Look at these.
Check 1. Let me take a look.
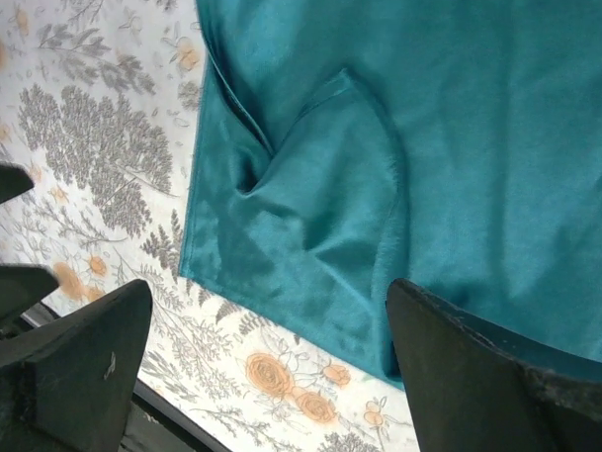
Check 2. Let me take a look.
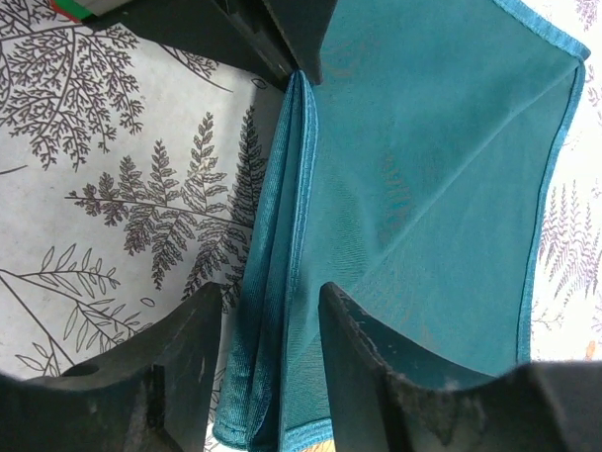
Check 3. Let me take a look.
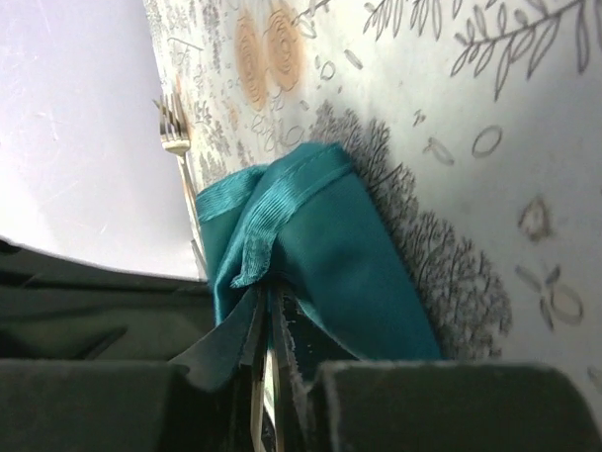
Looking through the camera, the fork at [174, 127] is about 16.3 in away.
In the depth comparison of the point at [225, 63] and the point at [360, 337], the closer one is the point at [360, 337].
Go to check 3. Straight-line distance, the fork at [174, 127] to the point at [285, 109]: 11.2 in.
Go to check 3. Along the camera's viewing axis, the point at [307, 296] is 4.5 in out.
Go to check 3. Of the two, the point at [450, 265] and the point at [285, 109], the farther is the point at [285, 109].
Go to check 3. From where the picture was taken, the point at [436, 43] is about 3.2 in away.
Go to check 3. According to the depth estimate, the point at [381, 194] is 4.5 in from the camera.
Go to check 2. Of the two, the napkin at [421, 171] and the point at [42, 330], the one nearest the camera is the point at [42, 330].
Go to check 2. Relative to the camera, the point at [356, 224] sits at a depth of 7.5 in.
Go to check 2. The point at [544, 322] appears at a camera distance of 13.2 in.
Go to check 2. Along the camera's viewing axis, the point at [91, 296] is 4.9 in out.
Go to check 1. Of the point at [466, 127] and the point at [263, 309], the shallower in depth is the point at [466, 127].
